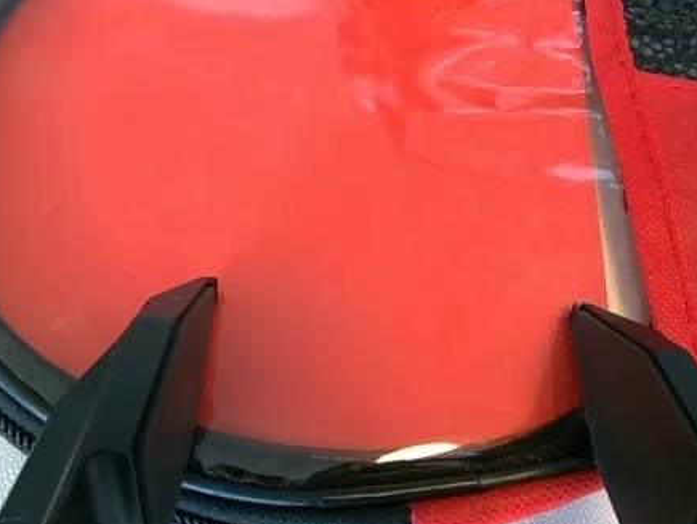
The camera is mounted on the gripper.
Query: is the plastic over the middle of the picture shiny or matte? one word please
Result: shiny
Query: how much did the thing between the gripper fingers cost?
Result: i can't tell its price from a photo.
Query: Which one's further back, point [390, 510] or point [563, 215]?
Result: Point [563, 215]
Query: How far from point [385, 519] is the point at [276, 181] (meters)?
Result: 0.072 m
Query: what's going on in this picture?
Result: two black gripper fingers are over a smooth red surface under shiny clear plastic, with black edging and red fabric around it.
